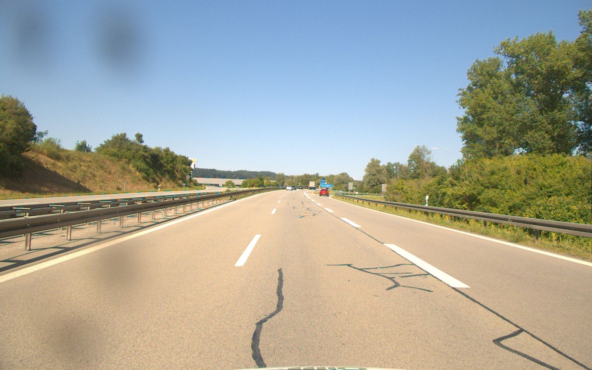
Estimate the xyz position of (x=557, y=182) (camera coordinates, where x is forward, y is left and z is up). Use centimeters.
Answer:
(3581, -1844, -2)

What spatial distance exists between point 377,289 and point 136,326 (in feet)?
12.0

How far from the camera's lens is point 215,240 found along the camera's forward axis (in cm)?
1365

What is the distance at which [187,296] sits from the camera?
6.87m

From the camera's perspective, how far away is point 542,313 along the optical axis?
20.2ft

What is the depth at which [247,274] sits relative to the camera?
867 cm

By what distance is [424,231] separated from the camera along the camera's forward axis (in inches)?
730

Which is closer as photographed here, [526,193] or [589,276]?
[589,276]

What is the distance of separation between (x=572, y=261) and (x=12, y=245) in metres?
12.7

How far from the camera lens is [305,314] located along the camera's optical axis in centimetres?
603

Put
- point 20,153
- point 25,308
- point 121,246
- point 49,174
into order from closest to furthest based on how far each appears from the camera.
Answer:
1. point 25,308
2. point 121,246
3. point 20,153
4. point 49,174

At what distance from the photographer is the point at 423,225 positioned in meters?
21.7

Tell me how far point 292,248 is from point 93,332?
7.51 metres

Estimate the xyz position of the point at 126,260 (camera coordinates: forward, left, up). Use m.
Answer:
(9.95, 3.48, -1.49)

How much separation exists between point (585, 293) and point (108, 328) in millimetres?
6697

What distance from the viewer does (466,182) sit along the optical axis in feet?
150

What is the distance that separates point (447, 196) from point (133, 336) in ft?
150

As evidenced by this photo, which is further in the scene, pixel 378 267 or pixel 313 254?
pixel 313 254

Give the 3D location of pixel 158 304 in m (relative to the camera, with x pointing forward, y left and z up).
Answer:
(6.39, 1.83, -1.50)

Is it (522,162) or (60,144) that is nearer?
(522,162)

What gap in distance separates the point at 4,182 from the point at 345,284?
45156mm

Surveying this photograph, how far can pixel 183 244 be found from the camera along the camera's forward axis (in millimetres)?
12729

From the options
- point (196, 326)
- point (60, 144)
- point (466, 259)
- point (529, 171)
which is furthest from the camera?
point (60, 144)
